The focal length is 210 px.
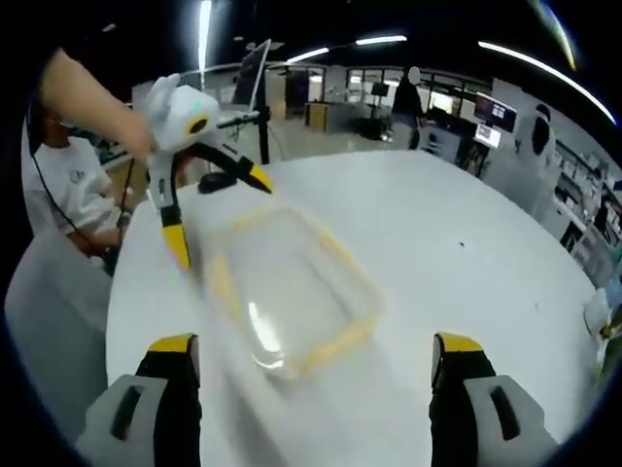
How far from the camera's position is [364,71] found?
3472 millimetres

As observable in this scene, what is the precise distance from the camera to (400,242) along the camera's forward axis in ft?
1.03

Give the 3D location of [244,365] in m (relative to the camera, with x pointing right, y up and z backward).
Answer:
(-0.068, -0.122, -0.165)

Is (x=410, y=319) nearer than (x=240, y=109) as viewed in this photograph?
Yes

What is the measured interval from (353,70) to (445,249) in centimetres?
514.4

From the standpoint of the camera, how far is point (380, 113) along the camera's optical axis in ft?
12.65

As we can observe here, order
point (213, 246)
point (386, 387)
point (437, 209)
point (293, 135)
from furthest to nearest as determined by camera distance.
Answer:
point (293, 135) → point (437, 209) → point (213, 246) → point (386, 387)

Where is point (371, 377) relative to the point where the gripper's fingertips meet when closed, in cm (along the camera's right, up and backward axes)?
(4.3, -7.7, -3.1)

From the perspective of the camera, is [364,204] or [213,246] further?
[364,204]

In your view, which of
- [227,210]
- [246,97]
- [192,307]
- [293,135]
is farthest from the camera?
[293,135]

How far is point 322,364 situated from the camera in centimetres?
17.2

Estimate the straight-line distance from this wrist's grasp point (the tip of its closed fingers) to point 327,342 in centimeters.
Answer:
7.9

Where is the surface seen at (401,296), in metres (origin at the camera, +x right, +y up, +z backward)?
(0.109, -0.071, -0.234)

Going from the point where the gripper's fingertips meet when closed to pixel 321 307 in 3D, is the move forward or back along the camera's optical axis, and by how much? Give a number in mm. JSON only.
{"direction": "forward", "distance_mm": 94}

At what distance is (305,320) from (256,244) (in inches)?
5.59

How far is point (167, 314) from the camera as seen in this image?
19.4cm

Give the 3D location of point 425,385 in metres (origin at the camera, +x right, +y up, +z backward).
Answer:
(0.111, -0.146, -0.145)

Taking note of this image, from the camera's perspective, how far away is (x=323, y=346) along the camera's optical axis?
186 millimetres

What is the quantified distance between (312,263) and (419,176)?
49.4 cm

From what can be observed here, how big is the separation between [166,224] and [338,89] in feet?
16.82

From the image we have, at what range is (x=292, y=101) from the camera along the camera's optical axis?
13.541ft

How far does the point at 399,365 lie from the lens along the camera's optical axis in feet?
0.55

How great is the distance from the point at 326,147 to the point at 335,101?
1.92m

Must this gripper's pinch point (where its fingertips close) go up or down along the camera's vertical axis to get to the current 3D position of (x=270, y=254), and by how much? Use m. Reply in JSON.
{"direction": "up", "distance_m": 0.034}

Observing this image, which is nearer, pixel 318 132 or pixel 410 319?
pixel 410 319

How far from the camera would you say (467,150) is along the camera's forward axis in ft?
8.67

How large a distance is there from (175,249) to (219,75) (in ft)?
17.60
